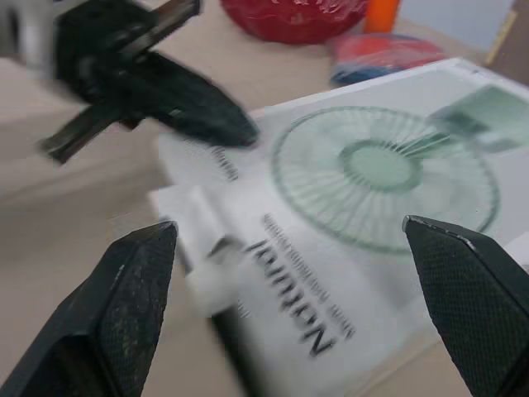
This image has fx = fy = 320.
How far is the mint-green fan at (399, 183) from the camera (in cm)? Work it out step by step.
Real span ≈ 11.2 cm
Opposite edges: (274, 152), (497, 208)
Span in the image = √((497 − 274)² + (208 − 152)²) = 230 px
Depth = focal length × real span / span in the image = 320 × 11.2 / 230 = 15.6 cm
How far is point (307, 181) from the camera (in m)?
0.16
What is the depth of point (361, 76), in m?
0.38
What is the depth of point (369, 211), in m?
0.15
